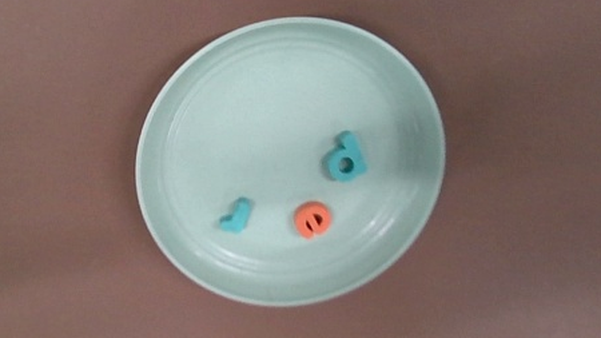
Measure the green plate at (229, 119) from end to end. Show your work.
Physical size ≈ 19.6 cm
Edge pixels: (136, 162), (445, 162)
Size in the image = 445 - 136 = 309 px
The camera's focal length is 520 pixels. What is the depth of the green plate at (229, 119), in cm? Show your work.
Depth = focal length · physical size / size in the image = 520 · 19.6 / 309 = 33.0 cm
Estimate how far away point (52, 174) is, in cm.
34.0
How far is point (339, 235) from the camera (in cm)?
37.5
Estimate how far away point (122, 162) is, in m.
0.341
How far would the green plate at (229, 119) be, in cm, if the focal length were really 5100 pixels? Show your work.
Depth = focal length · physical size / size in the image = 5100 · 19.6 / 309 = 323.5 cm
